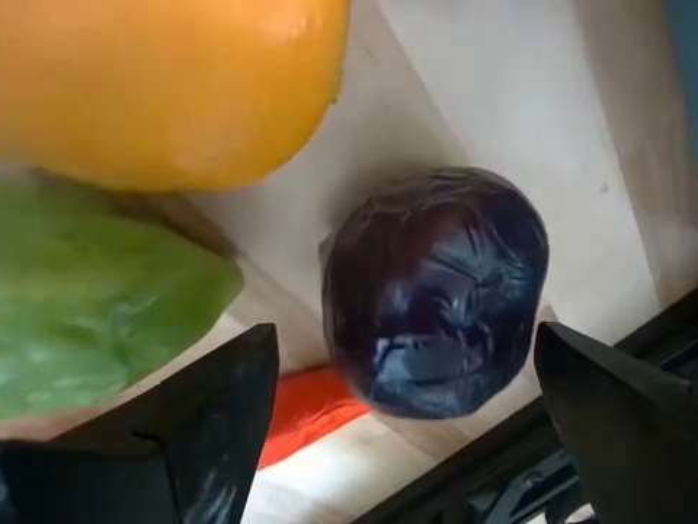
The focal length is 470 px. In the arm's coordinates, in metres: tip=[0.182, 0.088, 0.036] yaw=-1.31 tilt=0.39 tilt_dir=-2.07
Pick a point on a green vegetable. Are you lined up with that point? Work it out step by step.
Green vegetable: at (39, 307)
Where the gripper would land: (409, 345)
Error right in the picture ≈ -0.072 m
Error up in the picture ≈ 0.019 m
Picture right, in the arm's axes = (cos(yaw), sin(yaw)) = (cos(-1.31), sin(-1.31)) = (0.258, -0.966)
Picture up, in the arm's axes = (-sin(yaw), cos(yaw)) = (0.966, 0.258)
Move = error right × picture right + error up × picture up = -0.072 × (0.258, -0.966) + 0.019 × (0.966, 0.258) = (0.000, 0.074) m
Target = tip + move = (0.182, 0.088) + (0.000, 0.074) = (0.182, 0.162) m
Length of the move = √(0.000² + 0.074²) = 0.074 m
Lined up (within 0.02 m)? 0.074 ≥ 0.02, so no
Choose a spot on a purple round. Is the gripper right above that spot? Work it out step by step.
Purple round: at (434, 293)
Where the gripper would land: (409, 345)
Error right in the picture ≈ 0.006 m
Error up in the picture ≈ 0.012 m
Picture right, in the arm's axes = (cos(yaw), sin(yaw)) = (cos(-1.31), sin(-1.31)) = (0.258, -0.966)
Picture up, in the arm's axes = (-sin(yaw), cos(yaw)) = (0.966, 0.258)
Move = error right × picture right + error up × picture up = 0.006 × (0.258, -0.966) + 0.012 × (0.966, 0.258) = (0.013, -0.003) m
Target = tip + move = (0.182, 0.088) + (0.013, -0.003) = (0.195, 0.085) m
Length of the move = √(0.013² + (-0.003)²) = 0.013 m
Lined up (within 0.02 m)? 0.013 < 0.02, so yes
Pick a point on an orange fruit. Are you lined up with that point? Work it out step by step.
Orange fruit: at (127, 73)
Where the gripper would land: (409, 345)
Error right in the picture ≈ -0.043 m
Error up in the picture ≈ 0.063 m
Picture right, in the arm's axes = (cos(yaw), sin(yaw)) = (cos(-1.31), sin(-1.31)) = (0.258, -0.966)
Picture up, in the arm's axes = (-sin(yaw), cos(yaw)) = (0.966, 0.258)
Move = error right × picture right + error up × picture up = -0.043 × (0.258, -0.966) + 0.063 × (0.966, 0.258) = (0.050, 0.058) m
Target = tip + move = (0.182, 0.088) + (0.050, 0.058) = (0.232, 0.146) m
Length of the move = √(0.050² + 0.058²) = 0.077 m
Lined up (within 0.02 m)? 0.077 ≥ 0.02, so no
